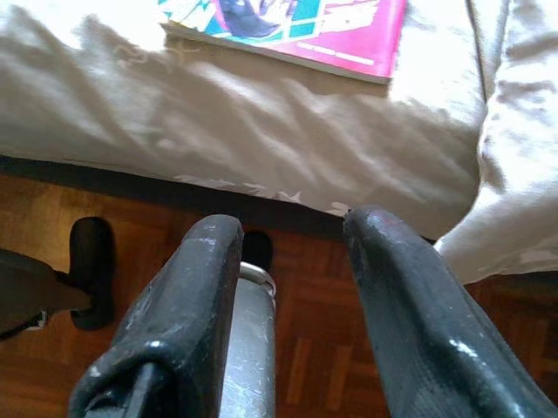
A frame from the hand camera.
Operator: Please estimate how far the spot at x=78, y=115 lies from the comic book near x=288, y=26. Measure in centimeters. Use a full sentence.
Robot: Measured in 3D, the distance from the spot at x=78, y=115 to the comic book near x=288, y=26 is 16.6 centimetres.
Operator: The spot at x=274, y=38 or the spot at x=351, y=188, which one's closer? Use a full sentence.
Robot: Comparing the spot at x=351, y=188 with the spot at x=274, y=38, the nearer to the camera is the spot at x=274, y=38.
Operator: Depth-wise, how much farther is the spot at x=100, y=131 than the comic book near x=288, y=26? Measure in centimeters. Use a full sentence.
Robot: The extra depth of the spot at x=100, y=131 over the comic book near x=288, y=26 is 3.8 centimetres.
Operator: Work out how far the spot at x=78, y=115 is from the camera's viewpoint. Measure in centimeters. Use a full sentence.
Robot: The range from the camera to the spot at x=78, y=115 is 25.7 centimetres.
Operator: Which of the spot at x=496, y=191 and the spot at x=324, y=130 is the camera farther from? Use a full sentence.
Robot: Depth comparison of the spot at x=496, y=191 and the spot at x=324, y=130: the farther is the spot at x=324, y=130.
